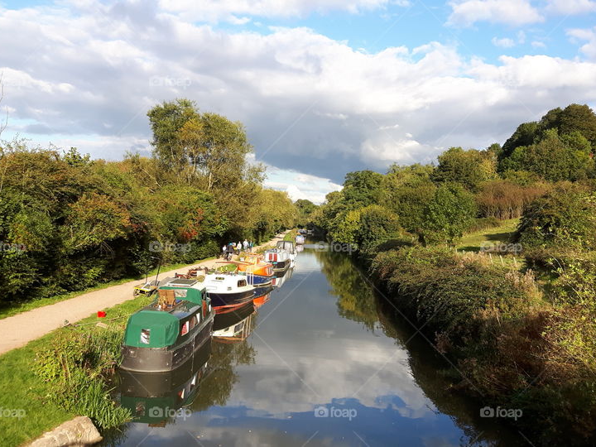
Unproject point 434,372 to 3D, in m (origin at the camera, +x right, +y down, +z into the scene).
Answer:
(5.36, 5.87, 15.47)

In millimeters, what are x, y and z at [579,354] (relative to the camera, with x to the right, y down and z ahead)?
(5438, 2539, 7470)

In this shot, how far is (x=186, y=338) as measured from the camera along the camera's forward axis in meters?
15.1

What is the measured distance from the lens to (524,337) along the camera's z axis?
1161 cm

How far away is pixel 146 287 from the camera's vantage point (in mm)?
22249

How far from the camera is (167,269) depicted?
106 ft

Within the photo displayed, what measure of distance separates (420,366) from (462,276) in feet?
16.0

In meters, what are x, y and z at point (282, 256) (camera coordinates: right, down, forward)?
(-1.51, 3.37, 41.33)

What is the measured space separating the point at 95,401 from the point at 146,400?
214cm

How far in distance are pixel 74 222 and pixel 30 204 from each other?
2561 millimetres

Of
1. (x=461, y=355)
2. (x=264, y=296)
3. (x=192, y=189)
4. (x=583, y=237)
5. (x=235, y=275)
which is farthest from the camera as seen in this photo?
(x=192, y=189)

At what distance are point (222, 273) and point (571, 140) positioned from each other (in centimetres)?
6348

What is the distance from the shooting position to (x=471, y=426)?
452 inches

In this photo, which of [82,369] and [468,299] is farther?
[468,299]

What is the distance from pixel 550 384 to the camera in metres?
9.98

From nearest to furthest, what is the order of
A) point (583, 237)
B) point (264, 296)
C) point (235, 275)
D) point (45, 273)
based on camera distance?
point (583, 237), point (45, 273), point (235, 275), point (264, 296)

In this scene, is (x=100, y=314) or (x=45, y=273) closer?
(x=100, y=314)

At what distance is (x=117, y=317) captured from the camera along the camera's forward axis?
55.9 feet

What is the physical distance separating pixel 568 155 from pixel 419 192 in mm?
28063

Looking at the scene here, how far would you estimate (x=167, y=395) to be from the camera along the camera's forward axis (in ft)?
43.7

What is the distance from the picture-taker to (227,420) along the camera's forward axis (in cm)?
1215

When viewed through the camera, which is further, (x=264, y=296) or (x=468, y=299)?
(x=264, y=296)

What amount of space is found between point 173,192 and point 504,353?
30.6 metres
